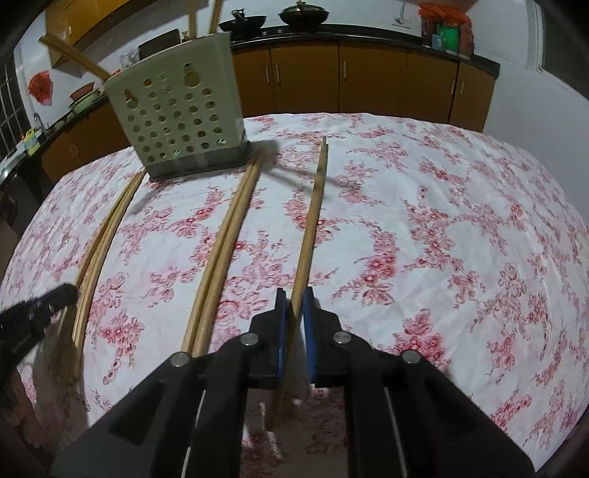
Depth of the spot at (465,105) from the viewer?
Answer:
100.9 cm
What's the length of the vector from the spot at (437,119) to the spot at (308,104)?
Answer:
90.2 cm
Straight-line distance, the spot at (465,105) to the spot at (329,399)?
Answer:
180.4 cm
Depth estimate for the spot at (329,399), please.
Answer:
9.4 cm
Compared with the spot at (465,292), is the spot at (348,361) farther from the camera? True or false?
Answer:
False
